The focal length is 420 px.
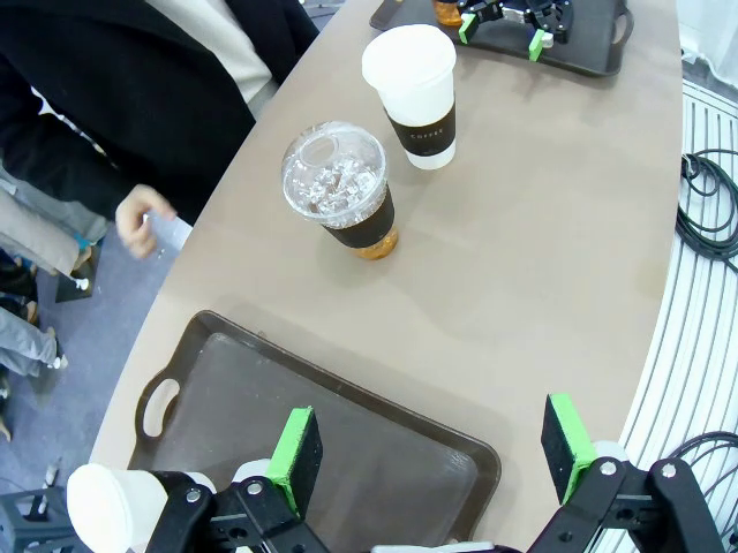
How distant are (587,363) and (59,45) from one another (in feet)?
2.297

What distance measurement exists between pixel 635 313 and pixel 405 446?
0.278m

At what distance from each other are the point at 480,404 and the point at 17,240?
6.678 feet

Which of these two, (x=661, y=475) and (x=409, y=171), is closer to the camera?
(x=661, y=475)

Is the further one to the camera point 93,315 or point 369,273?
point 93,315

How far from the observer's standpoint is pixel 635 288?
1.263 feet

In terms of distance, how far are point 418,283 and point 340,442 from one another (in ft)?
0.621

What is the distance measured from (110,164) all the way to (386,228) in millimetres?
441

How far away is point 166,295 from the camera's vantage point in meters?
0.539

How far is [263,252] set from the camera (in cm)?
51.7

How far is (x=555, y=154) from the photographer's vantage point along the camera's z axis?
1.489ft

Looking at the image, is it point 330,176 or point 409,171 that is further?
point 409,171

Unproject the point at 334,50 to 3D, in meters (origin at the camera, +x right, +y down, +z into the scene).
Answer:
(-0.054, -0.377, 0.606)

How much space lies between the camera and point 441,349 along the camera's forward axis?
0.423 metres

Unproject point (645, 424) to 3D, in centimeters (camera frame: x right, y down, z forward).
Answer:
(37.5, 19.3, 45.7)

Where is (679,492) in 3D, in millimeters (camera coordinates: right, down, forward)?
(72, 49, 69)

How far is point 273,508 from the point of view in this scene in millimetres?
85

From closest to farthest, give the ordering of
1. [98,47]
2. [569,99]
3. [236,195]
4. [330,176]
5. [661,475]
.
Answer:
[661,475]
[330,176]
[98,47]
[569,99]
[236,195]

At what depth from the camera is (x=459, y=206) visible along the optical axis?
1.529ft

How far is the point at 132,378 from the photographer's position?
1.691ft

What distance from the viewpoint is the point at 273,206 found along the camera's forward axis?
1.751ft

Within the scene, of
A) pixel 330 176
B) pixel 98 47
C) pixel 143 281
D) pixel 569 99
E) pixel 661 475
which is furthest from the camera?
pixel 143 281

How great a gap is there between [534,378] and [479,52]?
0.454 metres
